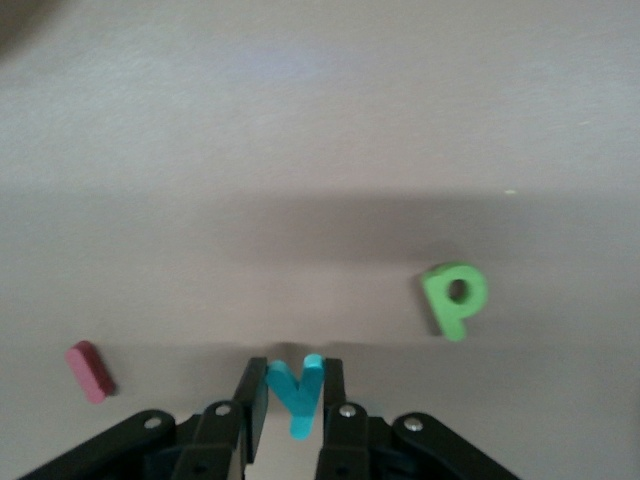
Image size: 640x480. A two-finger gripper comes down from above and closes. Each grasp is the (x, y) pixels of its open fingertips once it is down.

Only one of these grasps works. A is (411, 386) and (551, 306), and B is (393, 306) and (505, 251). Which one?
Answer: B

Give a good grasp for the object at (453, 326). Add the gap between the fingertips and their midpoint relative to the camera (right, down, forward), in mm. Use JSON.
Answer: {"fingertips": [[408, 318], [505, 273]], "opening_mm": 47, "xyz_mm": [60, 24, 171]}

